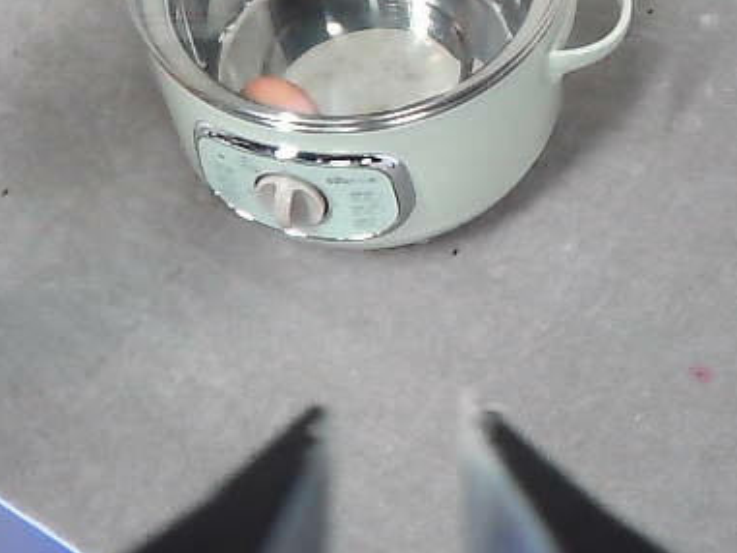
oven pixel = not in view
